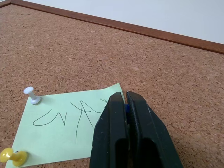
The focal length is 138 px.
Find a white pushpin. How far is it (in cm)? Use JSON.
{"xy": [32, 96], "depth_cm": 10.1}
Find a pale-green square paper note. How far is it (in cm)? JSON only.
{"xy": [66, 131], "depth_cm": 9.2}
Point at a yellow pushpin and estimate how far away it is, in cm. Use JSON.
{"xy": [13, 156], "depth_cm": 7.2}
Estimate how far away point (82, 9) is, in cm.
24.1
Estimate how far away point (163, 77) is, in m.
0.124
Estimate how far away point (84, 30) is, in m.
0.181
